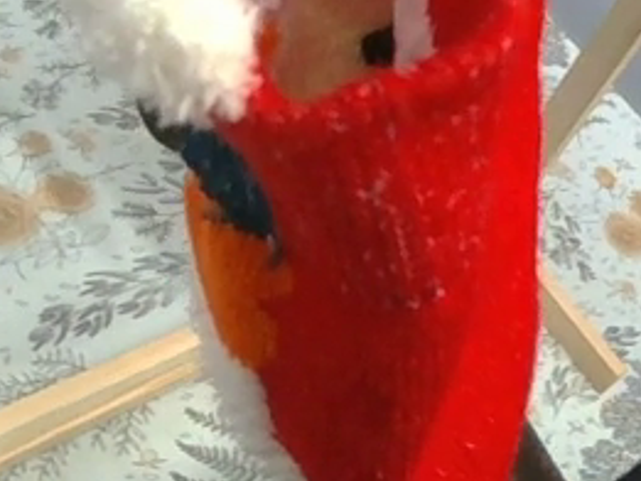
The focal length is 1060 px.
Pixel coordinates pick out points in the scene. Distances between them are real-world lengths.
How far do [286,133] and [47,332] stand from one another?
1.729 feet

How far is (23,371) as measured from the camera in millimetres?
553

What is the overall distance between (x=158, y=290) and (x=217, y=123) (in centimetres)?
54.7

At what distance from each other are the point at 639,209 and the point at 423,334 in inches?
29.41

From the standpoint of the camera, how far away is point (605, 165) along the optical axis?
2.624 feet

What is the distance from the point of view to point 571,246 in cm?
73.1

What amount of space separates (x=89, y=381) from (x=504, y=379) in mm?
458

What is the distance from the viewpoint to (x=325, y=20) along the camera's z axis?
81 mm

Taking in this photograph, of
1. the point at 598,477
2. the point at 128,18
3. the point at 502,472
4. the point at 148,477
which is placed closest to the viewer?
the point at 128,18

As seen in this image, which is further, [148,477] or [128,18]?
[148,477]

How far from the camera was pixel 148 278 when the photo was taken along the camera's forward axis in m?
0.61

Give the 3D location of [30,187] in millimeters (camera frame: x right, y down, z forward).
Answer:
(-158, -29, 622)

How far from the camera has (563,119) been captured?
0.61 metres

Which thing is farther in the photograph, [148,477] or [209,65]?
[148,477]

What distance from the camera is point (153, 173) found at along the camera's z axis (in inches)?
25.83

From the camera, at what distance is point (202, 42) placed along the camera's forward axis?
64 mm

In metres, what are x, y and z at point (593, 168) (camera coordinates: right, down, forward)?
(0.210, -0.056, 0.791)

